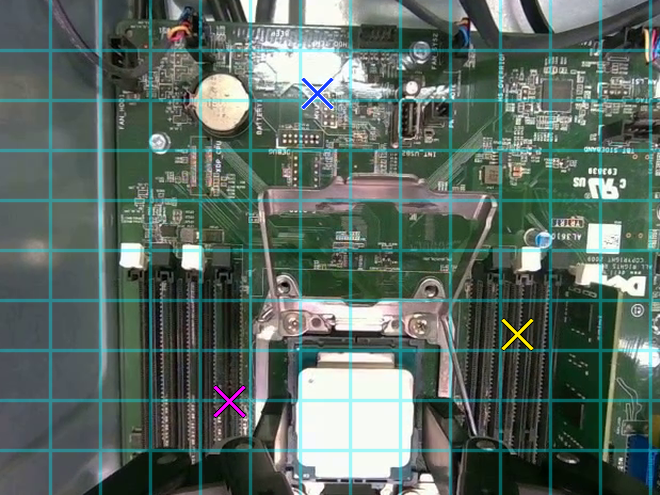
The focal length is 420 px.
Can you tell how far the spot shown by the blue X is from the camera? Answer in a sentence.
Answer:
The z-distance from the camera to the spot shown by the blue X is 0.16m.
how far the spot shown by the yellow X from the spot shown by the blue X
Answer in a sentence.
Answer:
A straight line from the spot shown by the yellow X to the spot shown by the blue X would be 0.12m long.
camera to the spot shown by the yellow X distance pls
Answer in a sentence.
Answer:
Measured from the camera, the spot shown by the yellow X is 0.16m away.
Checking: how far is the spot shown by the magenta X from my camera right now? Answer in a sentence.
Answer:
Looking through the camera, the spot shown by the magenta X is about 0.16m away.
